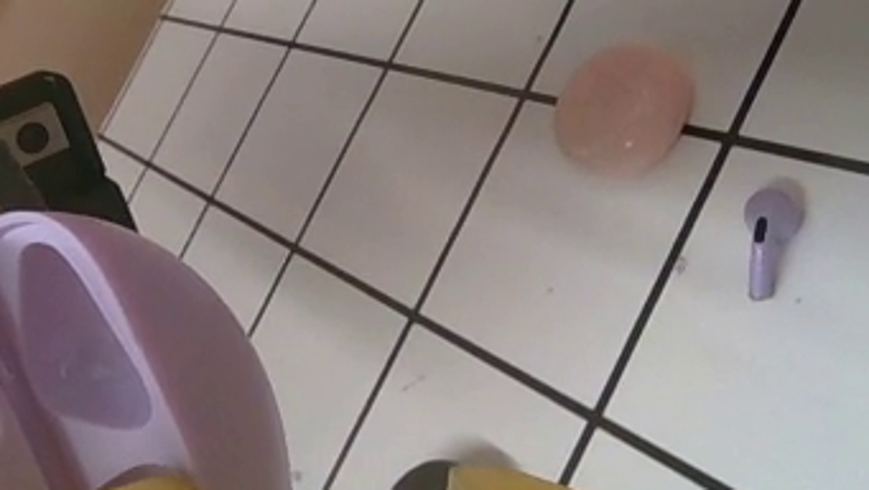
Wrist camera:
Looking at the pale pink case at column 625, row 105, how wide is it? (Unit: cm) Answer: 4.6
